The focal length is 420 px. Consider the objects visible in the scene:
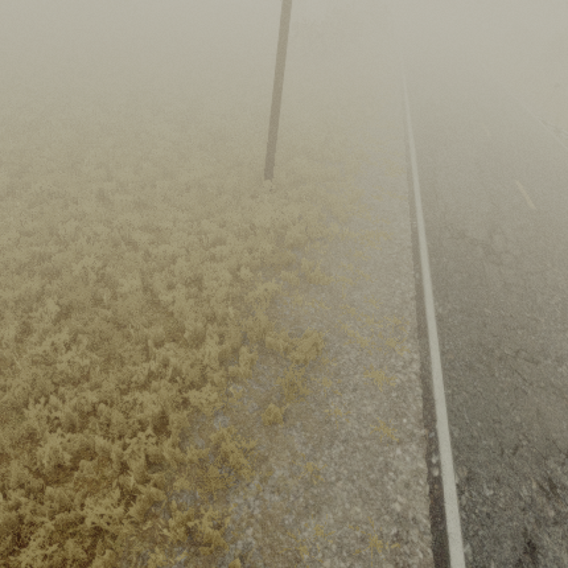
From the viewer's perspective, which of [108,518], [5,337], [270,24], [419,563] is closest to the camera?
[108,518]

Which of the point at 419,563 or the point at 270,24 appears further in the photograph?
the point at 270,24

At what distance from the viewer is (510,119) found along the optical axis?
22.6m

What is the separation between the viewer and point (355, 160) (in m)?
15.9

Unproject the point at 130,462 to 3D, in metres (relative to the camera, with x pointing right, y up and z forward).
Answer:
(-2.12, -2.42, 5.95)

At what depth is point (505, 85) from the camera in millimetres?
31449

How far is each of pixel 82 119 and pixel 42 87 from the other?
426 cm

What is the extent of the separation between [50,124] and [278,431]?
14761mm

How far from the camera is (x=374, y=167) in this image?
1569cm

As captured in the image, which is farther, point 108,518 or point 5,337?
point 5,337

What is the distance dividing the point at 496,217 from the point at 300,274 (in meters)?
7.01

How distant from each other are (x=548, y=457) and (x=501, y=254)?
589 cm

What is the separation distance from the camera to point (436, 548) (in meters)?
5.85

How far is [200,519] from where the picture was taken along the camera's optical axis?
5.72m

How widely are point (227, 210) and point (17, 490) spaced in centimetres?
810

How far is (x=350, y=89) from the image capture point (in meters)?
24.2

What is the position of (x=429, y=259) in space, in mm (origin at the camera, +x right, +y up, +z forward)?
(3683, 673, 10922)

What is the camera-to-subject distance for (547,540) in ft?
19.7

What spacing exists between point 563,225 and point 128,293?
12.7m

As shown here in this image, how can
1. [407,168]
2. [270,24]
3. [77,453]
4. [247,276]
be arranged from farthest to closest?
[270,24]
[407,168]
[247,276]
[77,453]

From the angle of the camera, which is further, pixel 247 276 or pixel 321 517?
pixel 247 276
